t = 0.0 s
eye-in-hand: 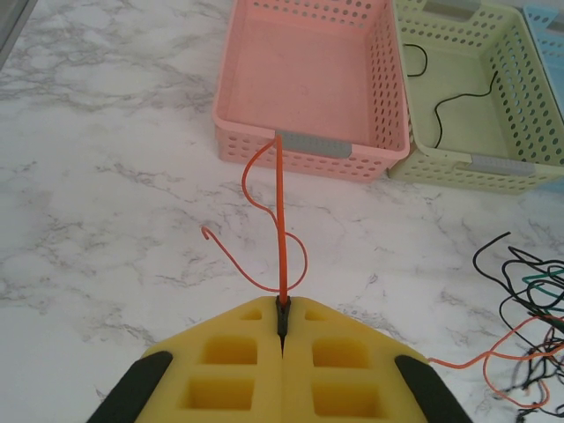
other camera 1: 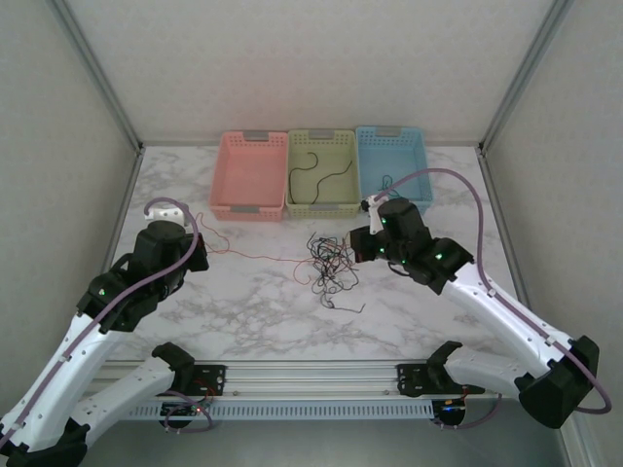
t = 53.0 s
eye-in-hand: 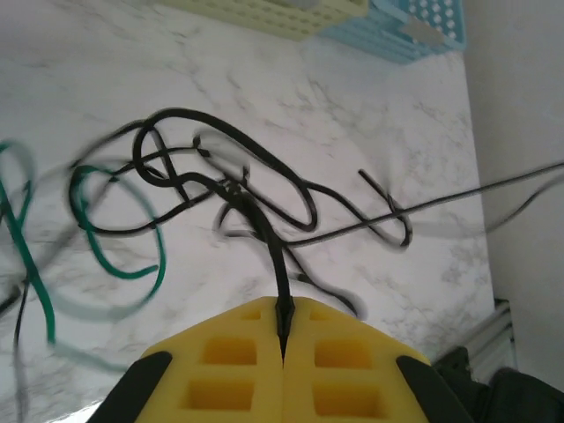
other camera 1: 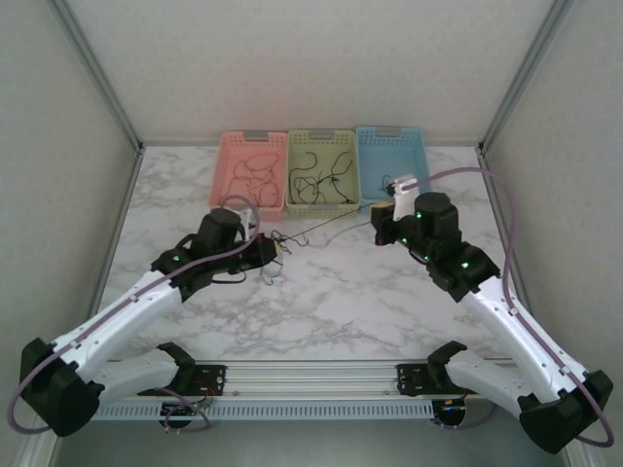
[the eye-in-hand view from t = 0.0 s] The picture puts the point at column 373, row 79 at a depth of 485 millimetres.
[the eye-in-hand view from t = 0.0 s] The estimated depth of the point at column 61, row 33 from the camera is 455 millimetres.
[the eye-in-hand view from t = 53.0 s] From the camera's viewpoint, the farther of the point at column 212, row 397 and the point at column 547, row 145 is the point at column 547, row 145.
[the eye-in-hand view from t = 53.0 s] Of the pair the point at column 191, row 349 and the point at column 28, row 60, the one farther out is the point at column 28, row 60.
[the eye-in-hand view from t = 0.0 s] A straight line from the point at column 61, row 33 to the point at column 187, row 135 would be 232 millimetres long.
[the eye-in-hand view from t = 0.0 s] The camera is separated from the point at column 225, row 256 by 367 millimetres.
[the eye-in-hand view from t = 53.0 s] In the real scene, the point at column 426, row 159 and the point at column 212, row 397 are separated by 519 millimetres, point to point.
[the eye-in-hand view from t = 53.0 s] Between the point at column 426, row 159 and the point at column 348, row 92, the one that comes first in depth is the point at column 348, row 92.
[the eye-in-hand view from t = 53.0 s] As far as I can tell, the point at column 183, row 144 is 274 millimetres from the camera.
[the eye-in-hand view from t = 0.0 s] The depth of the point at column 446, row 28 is 533 millimetres.
